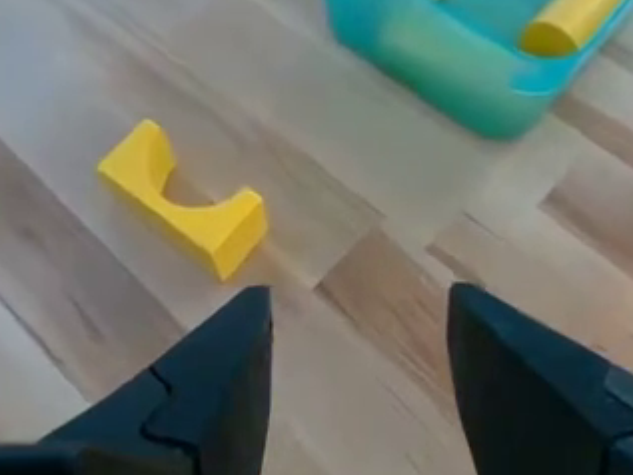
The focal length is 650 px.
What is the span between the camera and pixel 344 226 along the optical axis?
0.886ft

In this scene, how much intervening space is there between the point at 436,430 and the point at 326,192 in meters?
0.104

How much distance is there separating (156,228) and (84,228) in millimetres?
34

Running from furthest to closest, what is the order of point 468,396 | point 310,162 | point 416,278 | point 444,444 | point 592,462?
1. point 310,162
2. point 416,278
3. point 444,444
4. point 468,396
5. point 592,462

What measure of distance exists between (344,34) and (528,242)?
126 mm

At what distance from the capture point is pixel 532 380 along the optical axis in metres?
0.075

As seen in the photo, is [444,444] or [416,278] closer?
[444,444]

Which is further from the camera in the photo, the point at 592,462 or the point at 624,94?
the point at 624,94

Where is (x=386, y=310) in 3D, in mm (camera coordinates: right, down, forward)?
(27, 28, 256)

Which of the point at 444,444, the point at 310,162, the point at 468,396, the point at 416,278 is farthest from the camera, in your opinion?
the point at 310,162

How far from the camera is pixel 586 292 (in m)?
0.258

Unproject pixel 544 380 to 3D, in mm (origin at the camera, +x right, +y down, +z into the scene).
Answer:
(25, 16, 73)

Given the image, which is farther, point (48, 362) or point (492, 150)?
point (492, 150)

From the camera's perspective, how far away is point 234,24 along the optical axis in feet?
1.030

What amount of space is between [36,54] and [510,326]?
0.290m

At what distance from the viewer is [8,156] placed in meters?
0.284

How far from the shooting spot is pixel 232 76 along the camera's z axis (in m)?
0.301

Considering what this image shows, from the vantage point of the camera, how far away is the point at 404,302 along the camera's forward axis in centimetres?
25.7

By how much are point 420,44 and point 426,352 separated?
0.399ft

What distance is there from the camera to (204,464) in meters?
0.062

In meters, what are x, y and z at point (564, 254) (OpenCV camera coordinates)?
(0.100, 0.007, 0.264)

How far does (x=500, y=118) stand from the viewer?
0.265 meters

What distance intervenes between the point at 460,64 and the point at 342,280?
9.7 cm
